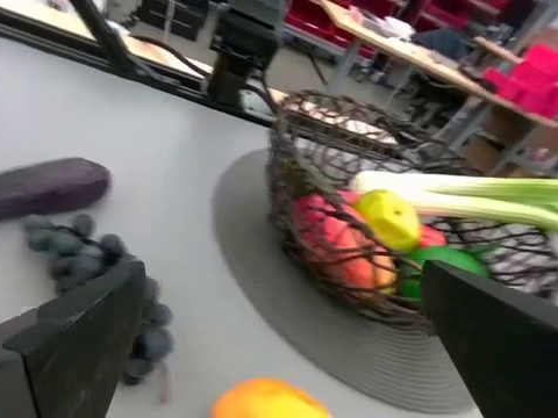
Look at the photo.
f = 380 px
deeper object, the spot at pixel (228,64) vs the spot at pixel (288,98) ... spot at pixel (228,64)
the basket at (395,222) camera range (cm) ... 37
camera proximity the spot at pixel (241,314) vs the spot at pixel (9,308) ... spot at pixel (9,308)
the basket at (395,222) distance from the spot at pixel (228,64) (cm) ... 31
